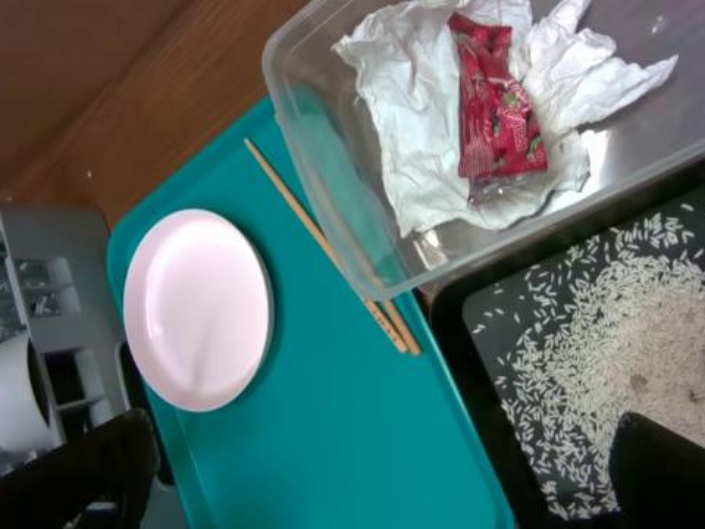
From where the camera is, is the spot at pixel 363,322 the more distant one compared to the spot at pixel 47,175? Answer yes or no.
no
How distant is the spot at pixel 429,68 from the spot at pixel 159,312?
35.5 cm
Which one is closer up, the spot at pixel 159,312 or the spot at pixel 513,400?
the spot at pixel 513,400
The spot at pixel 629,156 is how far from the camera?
28.9 cm
